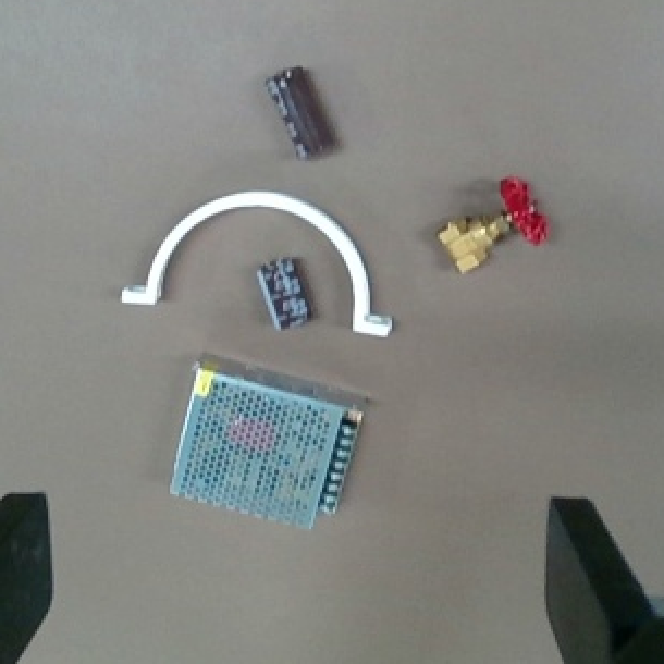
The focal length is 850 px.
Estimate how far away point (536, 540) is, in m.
0.66
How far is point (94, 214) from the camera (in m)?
0.64
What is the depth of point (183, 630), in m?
0.68
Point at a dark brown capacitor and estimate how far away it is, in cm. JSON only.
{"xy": [299, 112], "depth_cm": 60.0}
